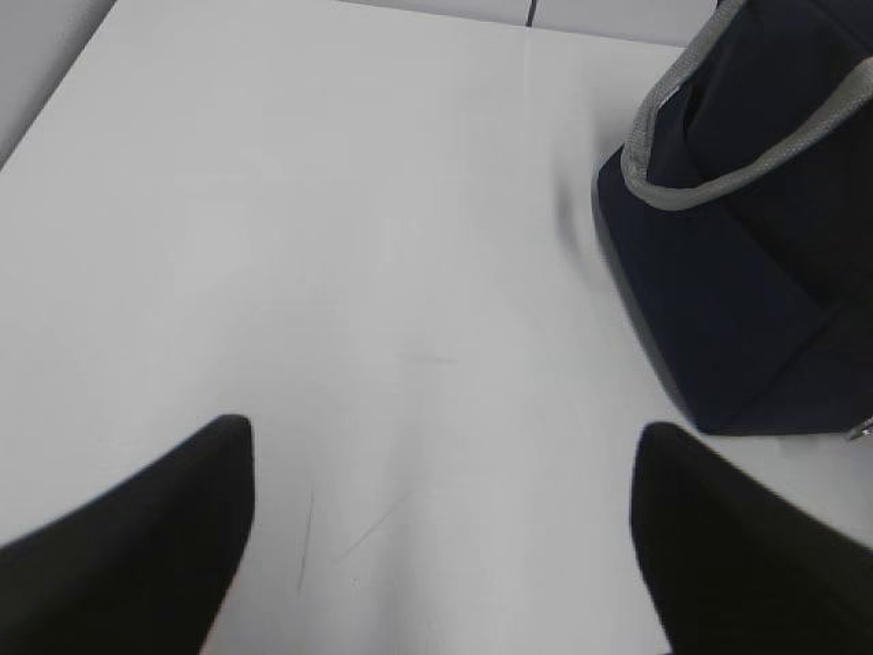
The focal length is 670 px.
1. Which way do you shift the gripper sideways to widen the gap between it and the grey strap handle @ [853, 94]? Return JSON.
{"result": "left"}
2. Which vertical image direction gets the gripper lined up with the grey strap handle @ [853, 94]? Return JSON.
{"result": "up"}
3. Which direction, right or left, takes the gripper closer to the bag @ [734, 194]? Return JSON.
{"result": "right"}
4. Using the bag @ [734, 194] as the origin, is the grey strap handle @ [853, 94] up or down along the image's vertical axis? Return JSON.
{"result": "up"}
